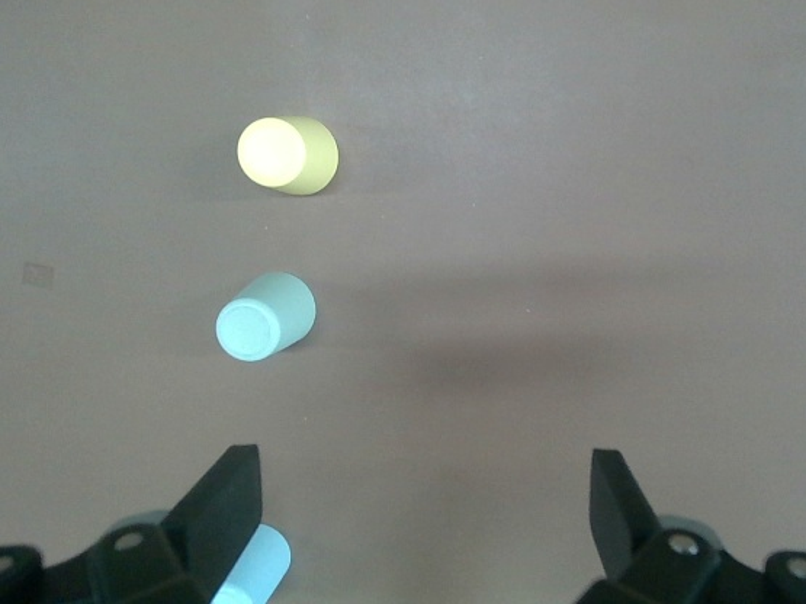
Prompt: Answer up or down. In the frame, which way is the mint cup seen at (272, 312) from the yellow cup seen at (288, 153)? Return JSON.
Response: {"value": "down"}

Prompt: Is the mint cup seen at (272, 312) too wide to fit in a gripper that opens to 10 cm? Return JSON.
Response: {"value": false}

